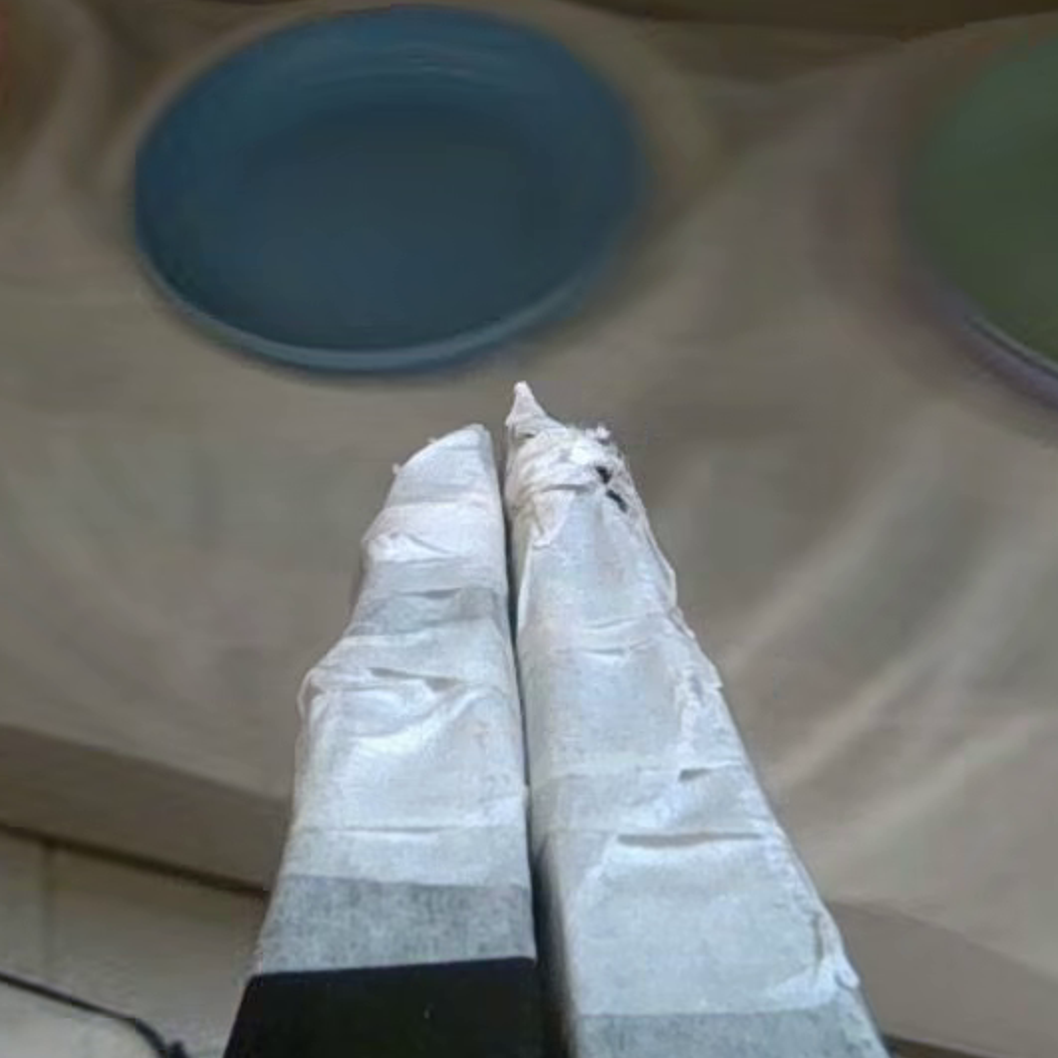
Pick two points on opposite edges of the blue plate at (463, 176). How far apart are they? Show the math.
Actual span ≈ 19.9 cm
Edges: (133, 240), (644, 142)
Apparent span = √((644 − 133)² + (240 − 142)²) = 520 px
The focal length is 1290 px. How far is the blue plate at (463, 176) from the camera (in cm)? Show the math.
Depth = focal length × actual span ÷ apparent span = 1290 × 19.9 ÷ 520 = 49.4 cm
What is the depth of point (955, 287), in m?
0.427
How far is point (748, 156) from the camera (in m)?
0.494
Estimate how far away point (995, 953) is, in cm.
59.4
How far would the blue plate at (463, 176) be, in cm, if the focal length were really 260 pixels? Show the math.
Depth = focal length × actual span ÷ apparent span = 260 × 19.9 ÷ 520 = 9.9 cm
